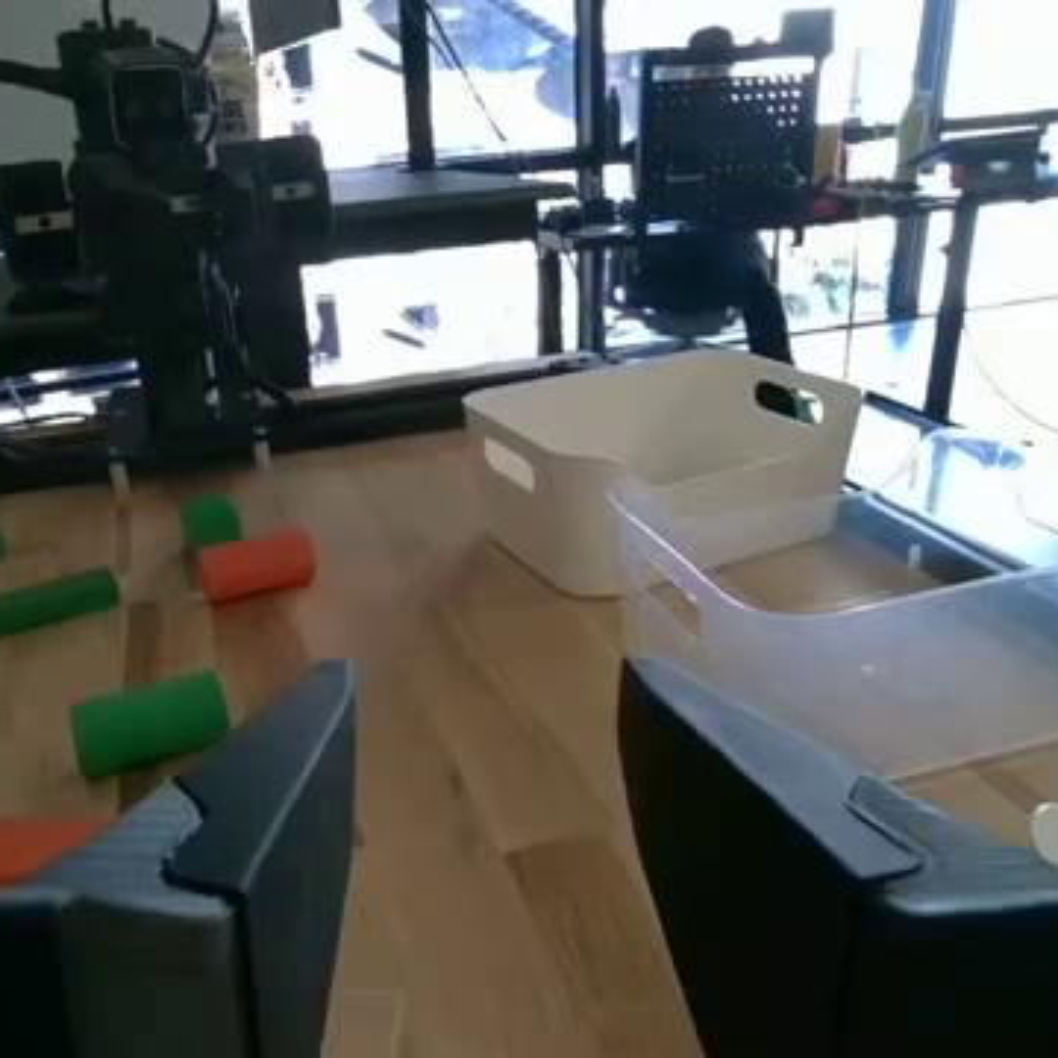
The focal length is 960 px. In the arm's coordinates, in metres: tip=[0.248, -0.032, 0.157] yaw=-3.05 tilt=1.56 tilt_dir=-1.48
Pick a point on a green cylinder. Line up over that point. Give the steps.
Green cylinder: at (145, 724)
Going straight down, the gripper lands: below the image
Offset right in the image: about -0.127 m
Offset up in the image: about 0.236 m
Image right, in the arm's axes = (cos(yaw), sin(yaw)) = (cos(-3.05), sin(-3.05)) = (-0.996, -0.091)
Image up, in the arm's axes = (-sin(yaw), cos(yaw)) = (0.091, -0.996)
Move = offset right * image right + offset up * image up = -0.127 * (-0.996, -0.091) + 0.236 * (0.091, -0.996) = (0.148, -0.223) m
Goal = tip + move = (0.248, -0.032) + (0.148, -0.223) = (0.396, -0.255) m
Distance to move = sqrt(0.148^2 + (-0.223)^2) = 0.268 m
Lined up to begin with (within 0.02 m)? 0.268 >= 0.02, so no
